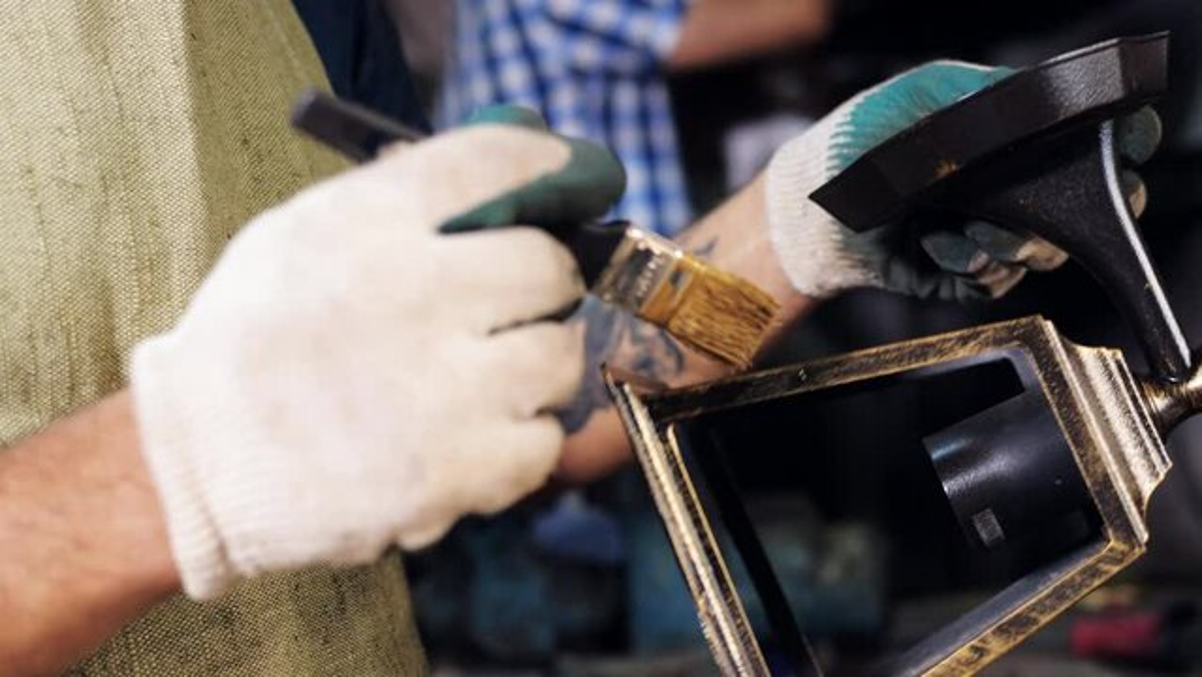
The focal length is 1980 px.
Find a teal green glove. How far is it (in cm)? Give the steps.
Location: (894, 247)
Edge pixels: (770, 213), (1138, 179)
Size in the image = √((1138 - 770)² + (213 - 179)²) = 370 px
True size ≈ 14.1 cm
Depth = focal length · true size / size in the image = 1980 · 14.1 / 370 = 75.5 cm
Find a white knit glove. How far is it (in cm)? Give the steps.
Location: (362, 367)
Edge pixels: (173, 544), (569, 160)
Size in the image = √((569 - 173)² + (544 - 160)²) = 552 px
True size ≈ 17.1 cm
Depth = focal length · true size / size in the image = 1980 · 17.1 / 552 = 61.3 cm
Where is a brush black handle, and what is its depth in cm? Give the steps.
Location: (382, 132)
Edge pixels: (300, 102), (612, 256)
Size in the image = √((612 - 300)² + (256 - 102)²) = 348 px
True size ≈ 11.1 cm
Depth = focal length · true size / size in the image = 1980 · 11.1 / 348 = 63.2 cm
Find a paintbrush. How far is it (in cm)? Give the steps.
Location: (597, 252)
Edge pixels: (300, 102), (766, 335)
Size in the image = √((766 - 300)² + (335 - 102)²) = 521 px
True size ≈ 17.4 cm
Depth = focal length · true size / size in the image = 1980 · 17.4 / 521 = 66.1 cm
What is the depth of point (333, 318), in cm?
61.1
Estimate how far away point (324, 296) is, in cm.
61.2
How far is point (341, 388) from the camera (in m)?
0.611
